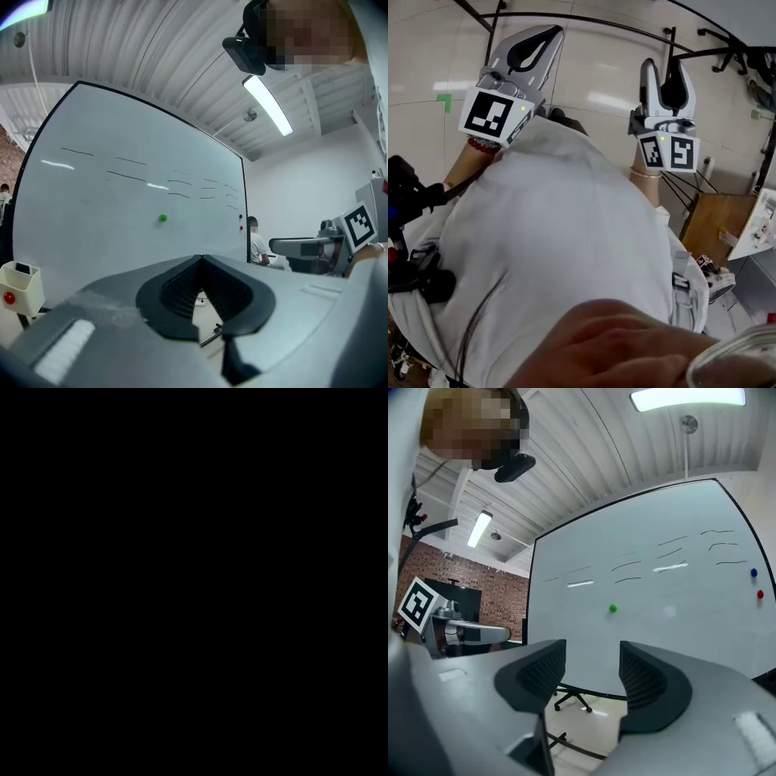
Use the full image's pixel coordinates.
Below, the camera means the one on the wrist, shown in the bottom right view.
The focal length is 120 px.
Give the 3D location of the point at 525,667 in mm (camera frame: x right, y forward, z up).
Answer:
(-34, 61, -51)

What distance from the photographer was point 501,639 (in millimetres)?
175

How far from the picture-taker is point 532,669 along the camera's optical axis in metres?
0.07

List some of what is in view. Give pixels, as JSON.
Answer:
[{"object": "green magnet", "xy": [612, 608]}]

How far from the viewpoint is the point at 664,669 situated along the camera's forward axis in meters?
0.05

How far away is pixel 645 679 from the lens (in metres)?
0.06

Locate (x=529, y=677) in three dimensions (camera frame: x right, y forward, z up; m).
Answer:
(-0.034, 0.062, -0.060)

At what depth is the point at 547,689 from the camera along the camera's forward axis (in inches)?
3.07

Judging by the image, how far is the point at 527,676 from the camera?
0.199ft

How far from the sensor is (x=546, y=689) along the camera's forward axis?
0.252 ft

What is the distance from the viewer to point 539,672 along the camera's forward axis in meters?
0.07
